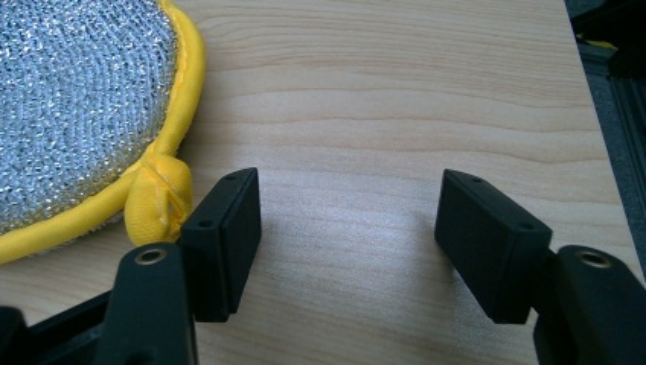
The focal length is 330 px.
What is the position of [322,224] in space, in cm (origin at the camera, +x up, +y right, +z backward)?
(-1.4, 0.0, -11.2)

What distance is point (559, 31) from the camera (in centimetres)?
16.0

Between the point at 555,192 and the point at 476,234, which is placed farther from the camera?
the point at 555,192

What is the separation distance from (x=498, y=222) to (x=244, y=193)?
0.057m

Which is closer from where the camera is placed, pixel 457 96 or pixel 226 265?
pixel 226 265

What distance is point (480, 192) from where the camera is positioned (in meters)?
0.080

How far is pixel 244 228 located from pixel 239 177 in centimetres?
1.6

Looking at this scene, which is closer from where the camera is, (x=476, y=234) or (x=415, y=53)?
(x=476, y=234)

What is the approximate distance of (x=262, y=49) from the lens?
0.500 feet

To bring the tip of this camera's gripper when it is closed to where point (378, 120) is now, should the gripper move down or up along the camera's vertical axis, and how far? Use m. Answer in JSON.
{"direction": "up", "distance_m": 0.031}

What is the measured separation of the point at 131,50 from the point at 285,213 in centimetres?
7.4

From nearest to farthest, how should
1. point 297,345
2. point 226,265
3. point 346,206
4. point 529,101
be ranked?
point 226,265, point 297,345, point 346,206, point 529,101

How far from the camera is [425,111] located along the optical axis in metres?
0.135

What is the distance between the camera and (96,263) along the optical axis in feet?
0.351

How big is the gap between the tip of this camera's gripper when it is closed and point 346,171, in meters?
0.014

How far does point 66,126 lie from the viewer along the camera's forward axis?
94mm

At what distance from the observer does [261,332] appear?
97 millimetres

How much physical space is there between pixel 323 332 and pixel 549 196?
0.300 feet

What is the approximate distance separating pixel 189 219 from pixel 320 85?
0.092 meters

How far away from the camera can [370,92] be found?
0.459ft

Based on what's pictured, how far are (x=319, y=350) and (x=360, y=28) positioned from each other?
141 mm

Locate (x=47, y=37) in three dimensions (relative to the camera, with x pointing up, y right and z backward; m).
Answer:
(0.050, -0.094, -0.113)

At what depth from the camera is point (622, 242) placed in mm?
109

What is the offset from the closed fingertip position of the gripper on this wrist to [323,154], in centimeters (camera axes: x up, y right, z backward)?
(1.7, -0.8, -1.3)

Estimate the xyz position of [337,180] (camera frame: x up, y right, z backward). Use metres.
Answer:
(0.001, 0.005, -0.120)

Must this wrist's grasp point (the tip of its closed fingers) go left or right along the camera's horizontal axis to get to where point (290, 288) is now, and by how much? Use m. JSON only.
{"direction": "left", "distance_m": 0.019}

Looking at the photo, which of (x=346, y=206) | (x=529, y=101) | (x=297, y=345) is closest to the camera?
(x=297, y=345)
